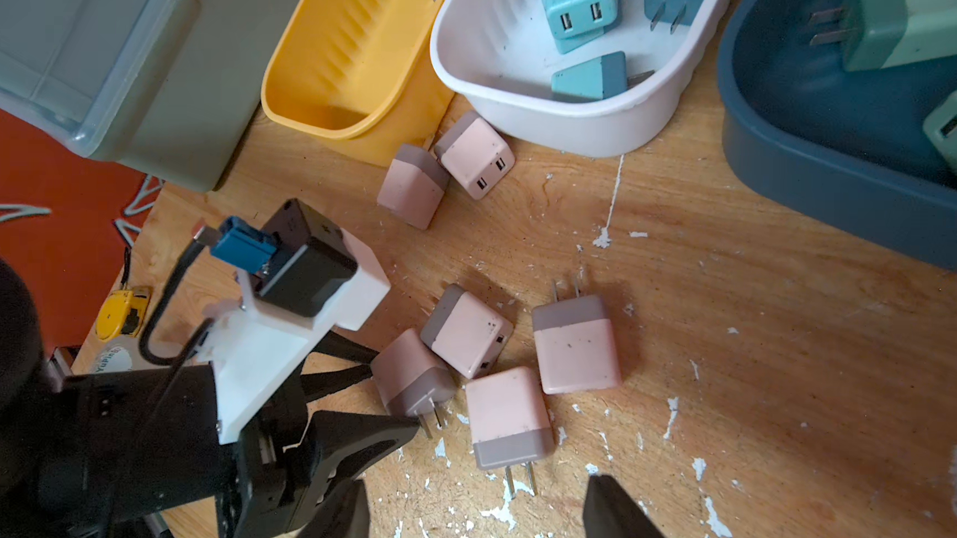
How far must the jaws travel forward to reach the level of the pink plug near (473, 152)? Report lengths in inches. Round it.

Approx. 8 inches.

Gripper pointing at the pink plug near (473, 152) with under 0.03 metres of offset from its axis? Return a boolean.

false

